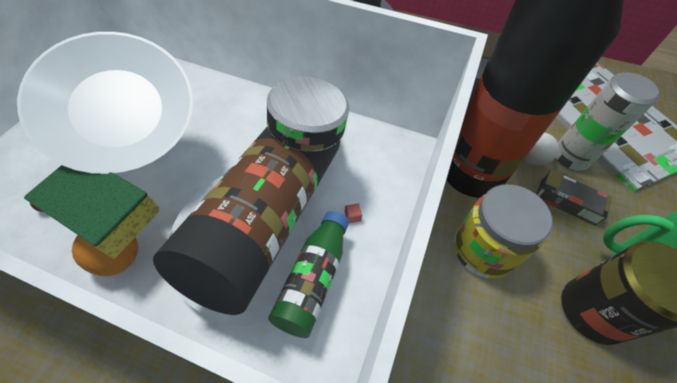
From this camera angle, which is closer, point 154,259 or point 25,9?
point 154,259

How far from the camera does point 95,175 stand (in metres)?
0.361

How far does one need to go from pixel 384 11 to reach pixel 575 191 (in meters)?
0.330

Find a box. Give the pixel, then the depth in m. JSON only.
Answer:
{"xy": [574, 198], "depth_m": 0.456}

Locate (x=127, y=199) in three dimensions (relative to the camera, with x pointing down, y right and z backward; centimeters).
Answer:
(0.7, -20.4, -34.7)

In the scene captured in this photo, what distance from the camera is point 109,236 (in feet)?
1.098

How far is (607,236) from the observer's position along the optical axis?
40.4 cm

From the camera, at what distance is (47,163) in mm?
488

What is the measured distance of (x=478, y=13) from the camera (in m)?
0.910

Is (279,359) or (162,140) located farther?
(162,140)

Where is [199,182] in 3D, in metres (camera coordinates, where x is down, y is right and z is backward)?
(-0.012, -0.185, -0.479)

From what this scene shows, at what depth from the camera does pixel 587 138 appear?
0.462 meters

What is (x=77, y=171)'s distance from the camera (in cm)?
36.2

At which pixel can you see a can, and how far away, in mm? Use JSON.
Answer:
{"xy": [625, 295], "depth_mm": 318}

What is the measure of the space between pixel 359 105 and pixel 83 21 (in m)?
0.459

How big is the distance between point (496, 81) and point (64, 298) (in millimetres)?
393

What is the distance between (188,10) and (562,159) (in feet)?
1.894

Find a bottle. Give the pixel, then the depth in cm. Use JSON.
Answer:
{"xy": [242, 225], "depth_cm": 29.9}

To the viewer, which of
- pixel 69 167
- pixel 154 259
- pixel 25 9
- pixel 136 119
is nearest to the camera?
pixel 154 259

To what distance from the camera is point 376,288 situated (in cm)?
40.8
